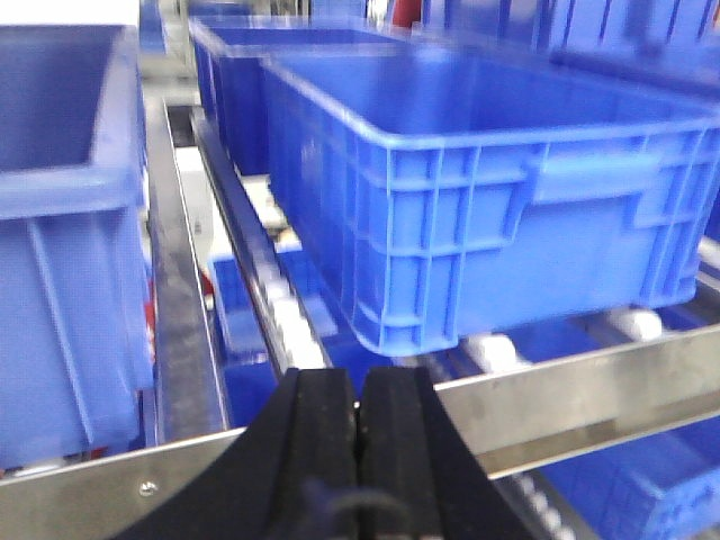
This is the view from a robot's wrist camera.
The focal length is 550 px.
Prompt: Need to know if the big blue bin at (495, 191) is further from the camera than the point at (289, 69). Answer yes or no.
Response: No

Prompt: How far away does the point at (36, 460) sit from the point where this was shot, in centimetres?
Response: Its depth is about 31.9 cm.

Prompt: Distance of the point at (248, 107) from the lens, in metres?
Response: Looks like 0.721 m.

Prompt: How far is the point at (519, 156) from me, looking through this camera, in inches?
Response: 14.8 in from the camera.

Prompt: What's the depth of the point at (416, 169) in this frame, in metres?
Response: 0.363 m, roughly.

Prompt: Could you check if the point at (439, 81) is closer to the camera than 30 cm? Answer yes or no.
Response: No

